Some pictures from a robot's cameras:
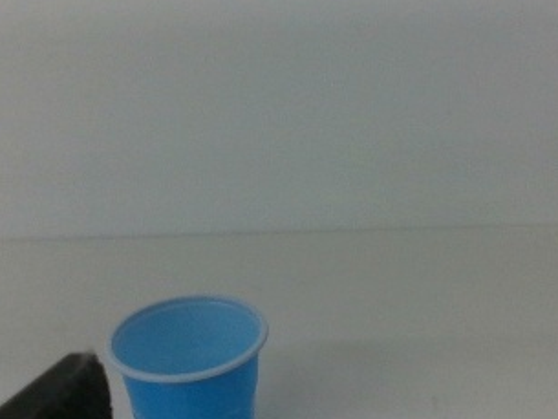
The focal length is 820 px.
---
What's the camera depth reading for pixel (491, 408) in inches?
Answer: 17.3
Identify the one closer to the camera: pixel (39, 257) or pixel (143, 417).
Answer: pixel (143, 417)
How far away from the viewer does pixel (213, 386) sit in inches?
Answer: 13.8
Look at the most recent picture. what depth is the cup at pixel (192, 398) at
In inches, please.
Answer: 13.8
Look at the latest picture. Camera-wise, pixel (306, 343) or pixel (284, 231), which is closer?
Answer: pixel (306, 343)
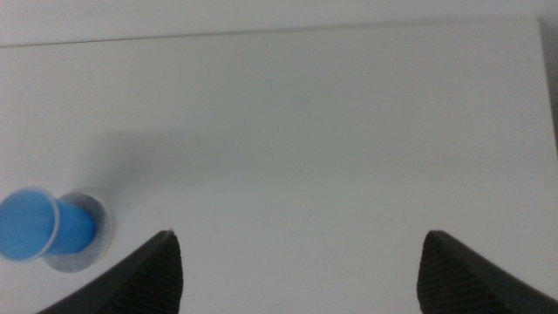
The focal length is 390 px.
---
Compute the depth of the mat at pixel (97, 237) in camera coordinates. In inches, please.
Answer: 17.7
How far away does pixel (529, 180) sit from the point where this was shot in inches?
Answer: 15.2
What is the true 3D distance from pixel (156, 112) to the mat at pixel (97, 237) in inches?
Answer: 6.3
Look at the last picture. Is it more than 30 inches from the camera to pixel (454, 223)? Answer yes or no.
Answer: No.
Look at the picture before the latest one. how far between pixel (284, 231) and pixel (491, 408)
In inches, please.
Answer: 10.4
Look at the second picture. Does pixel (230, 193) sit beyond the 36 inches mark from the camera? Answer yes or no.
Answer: No.
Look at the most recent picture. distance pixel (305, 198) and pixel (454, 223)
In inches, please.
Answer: 5.8
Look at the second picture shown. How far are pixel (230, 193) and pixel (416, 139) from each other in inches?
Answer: 8.2
